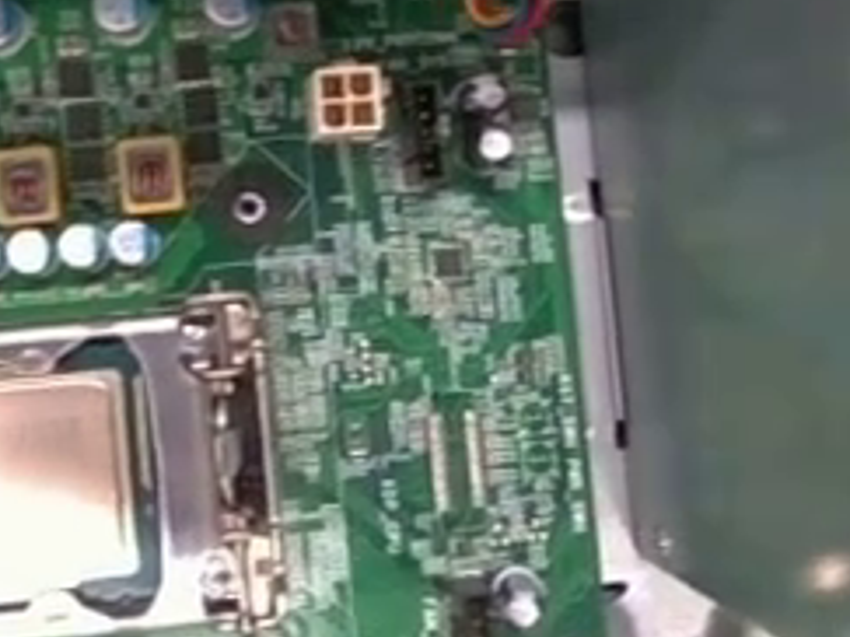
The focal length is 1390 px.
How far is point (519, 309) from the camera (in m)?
0.22
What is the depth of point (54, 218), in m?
0.20
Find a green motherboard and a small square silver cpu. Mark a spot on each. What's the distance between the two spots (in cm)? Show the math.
Green motherboard: pixel (22, 299), depth ≈ 20.8 cm
Small square silver cpu: pixel (15, 481), depth ≈ 20.2 cm
Offset in the image plane ≈ 2.6 cm
Depth offset = 20.8 - 20.2 = 0.6 cm
Distance = sqrt(offset in the image plane^2 + depth offset^2) = sqrt(2.6^2 + 0.6^2) = 2.7 cm
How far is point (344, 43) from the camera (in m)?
0.22
